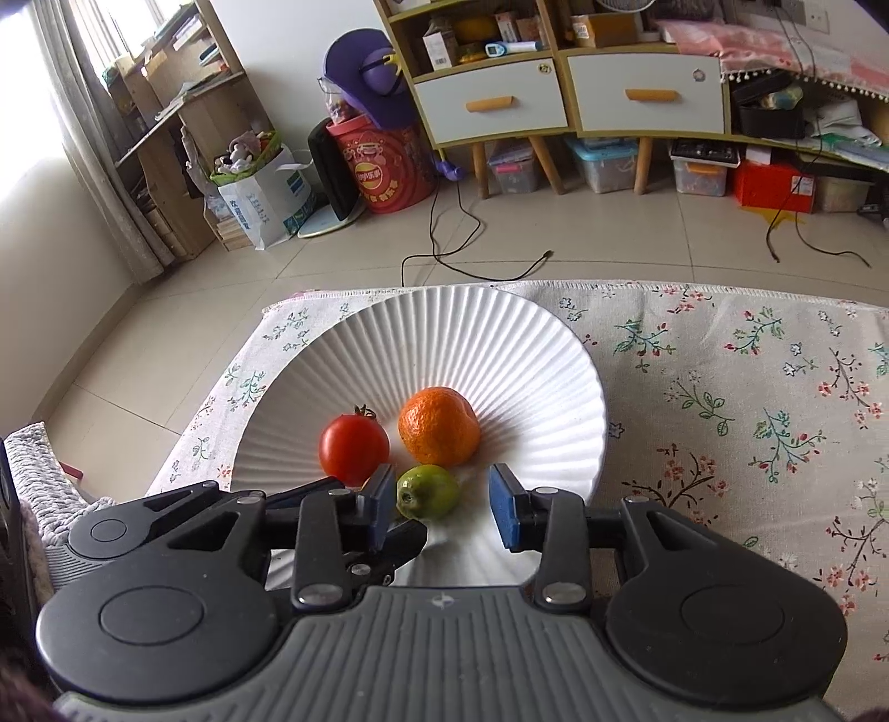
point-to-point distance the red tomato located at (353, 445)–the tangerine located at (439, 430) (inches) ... 2
